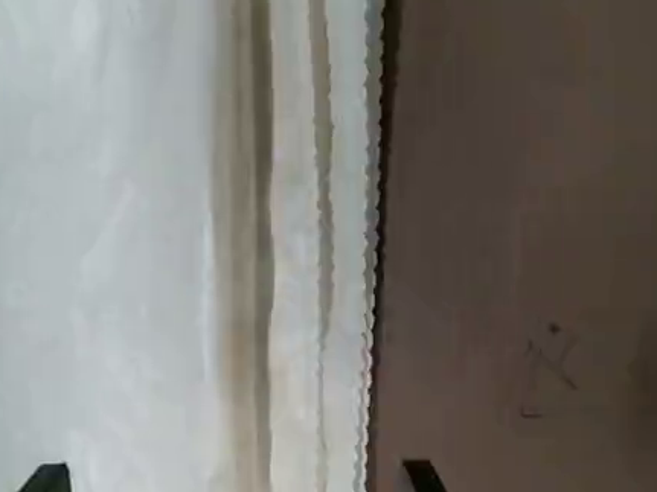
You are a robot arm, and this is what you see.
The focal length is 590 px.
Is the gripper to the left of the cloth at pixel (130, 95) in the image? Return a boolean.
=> False
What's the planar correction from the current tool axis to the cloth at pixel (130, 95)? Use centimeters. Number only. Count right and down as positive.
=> [-5.4, -11.5]
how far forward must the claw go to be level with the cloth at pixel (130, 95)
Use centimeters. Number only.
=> 11.5
